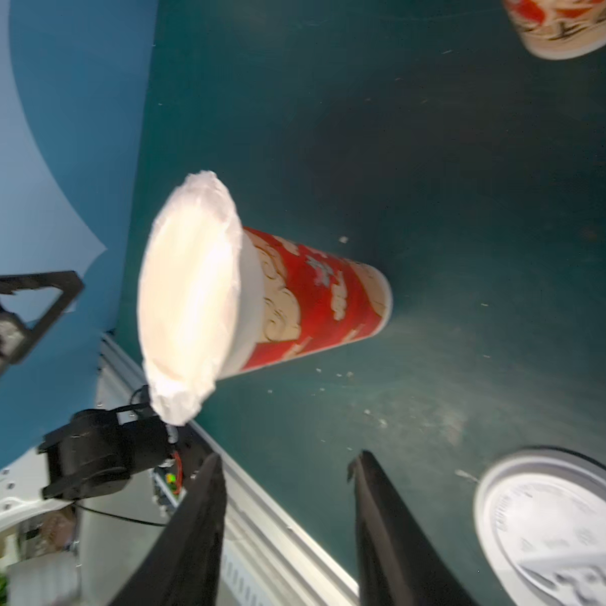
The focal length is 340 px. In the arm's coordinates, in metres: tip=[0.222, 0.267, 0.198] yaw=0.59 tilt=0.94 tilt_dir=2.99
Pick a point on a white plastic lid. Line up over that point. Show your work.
White plastic lid: at (576, 544)
Spot straight below the gripper: (484, 395)
Offset right in the picture ≈ 0.044 m
Offset up in the picture ≈ -0.068 m
Picture right, in the arm's axes = (cos(yaw), sin(yaw)) = (cos(0.59), sin(0.59)) = (0.831, 0.556)
Picture up, in the arm's axes = (-sin(yaw), cos(yaw)) = (-0.556, 0.831)
Move = offset right × picture right + offset up × picture up = 0.044 × (0.831, 0.556) + (-0.068) × (-0.556, 0.831) = (0.074, -0.032) m
Goal = tip + move = (0.222, 0.267) + (0.074, -0.032) = (0.296, 0.235) m
Distance to move = √(0.074² + (-0.032)²) = 0.081 m
Already lined up (within 0.02 m)? 0.081 ≥ 0.02, so no
